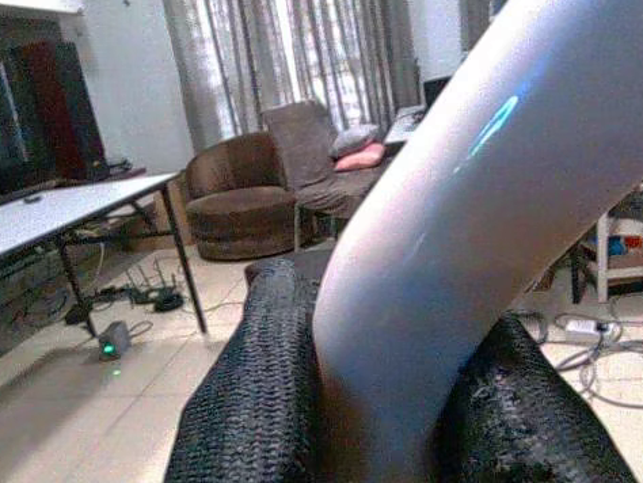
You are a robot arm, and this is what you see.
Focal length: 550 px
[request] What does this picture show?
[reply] It shows a gripper with black textured fingers holding a shiny, pale curved object in a room with seats, a table and cables on the floor.
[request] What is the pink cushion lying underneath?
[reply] The pink cushion is under a grey cushion.
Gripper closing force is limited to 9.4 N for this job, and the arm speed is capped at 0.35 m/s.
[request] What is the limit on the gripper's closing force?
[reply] The gripper's closing force is limited to 9.4 N.
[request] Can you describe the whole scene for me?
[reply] A pale, glossy, tube-like object is held between two black textured gripper fingers in the foreground. Behind it is a room with a light tiled floor, a white-topped table on the left, and a brown rounded armchair near patterned grey curtains. Cables and small electronic devices lie on the floor.
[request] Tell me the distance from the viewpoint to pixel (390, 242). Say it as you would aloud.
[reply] sixty-five millimetres
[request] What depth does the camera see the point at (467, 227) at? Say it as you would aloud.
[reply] sixty-three millimetres
